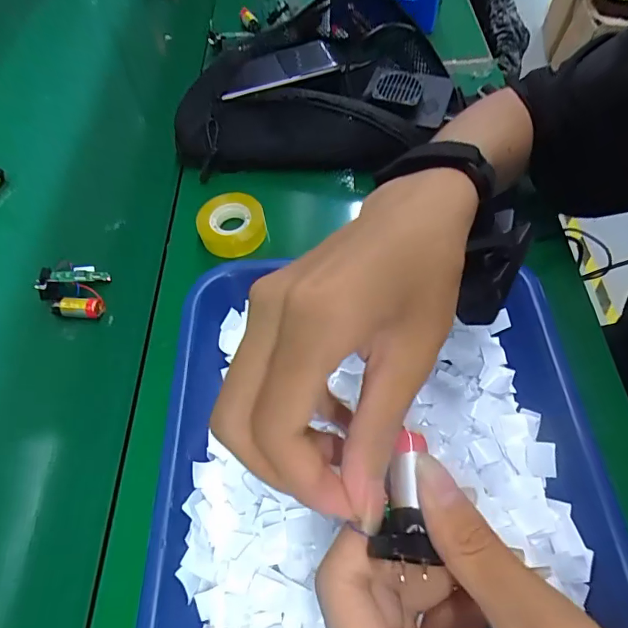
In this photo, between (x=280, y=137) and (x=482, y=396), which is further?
(x=280, y=137)

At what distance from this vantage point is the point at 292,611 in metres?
0.230

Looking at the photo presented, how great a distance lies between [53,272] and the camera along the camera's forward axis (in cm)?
34.4

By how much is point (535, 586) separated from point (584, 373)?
0.212m

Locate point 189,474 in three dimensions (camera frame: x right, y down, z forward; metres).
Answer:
(-0.074, 0.096, 0.253)

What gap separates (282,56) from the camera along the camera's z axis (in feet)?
1.445

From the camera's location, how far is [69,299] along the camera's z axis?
0.334 m

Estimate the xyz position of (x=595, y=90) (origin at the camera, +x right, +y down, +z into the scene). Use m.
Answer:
(0.172, -0.137, 0.259)

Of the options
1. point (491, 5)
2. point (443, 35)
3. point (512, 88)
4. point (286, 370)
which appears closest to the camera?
point (286, 370)

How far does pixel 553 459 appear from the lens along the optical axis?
25.1 centimetres

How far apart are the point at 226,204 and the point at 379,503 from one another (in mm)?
296

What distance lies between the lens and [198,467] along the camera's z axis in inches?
10.19

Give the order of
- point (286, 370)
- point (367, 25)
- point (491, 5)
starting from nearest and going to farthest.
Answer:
point (286, 370), point (367, 25), point (491, 5)

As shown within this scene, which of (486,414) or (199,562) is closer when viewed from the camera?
(199,562)

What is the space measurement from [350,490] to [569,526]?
16.2cm

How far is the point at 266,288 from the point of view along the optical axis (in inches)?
5.89

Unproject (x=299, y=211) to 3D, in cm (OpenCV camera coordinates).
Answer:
(-1.6, -11.4, 47.1)

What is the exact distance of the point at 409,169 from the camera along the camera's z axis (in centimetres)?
21.1

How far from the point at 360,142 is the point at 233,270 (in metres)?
0.174

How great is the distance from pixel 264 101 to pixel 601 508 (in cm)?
40.3

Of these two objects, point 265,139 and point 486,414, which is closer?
point 486,414

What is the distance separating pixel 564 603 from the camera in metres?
0.118
